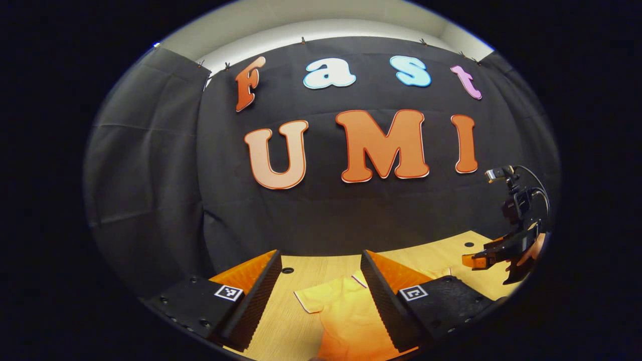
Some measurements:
Depth estimate for point (440, 270), please. (Unit: inches) Answer: 15.4in.
the depth at point (409, 152), in inches? Answer: 23.3in.
Need depth of point (302, 304) from the camera. (Unit: inches) Answer: 14.8in.
How far away from the viewer does point (214, 244) sit, in inches? Answer: 25.7in.
what depth is point (186, 192) at
(Unit: inches) Answer: 23.1in.
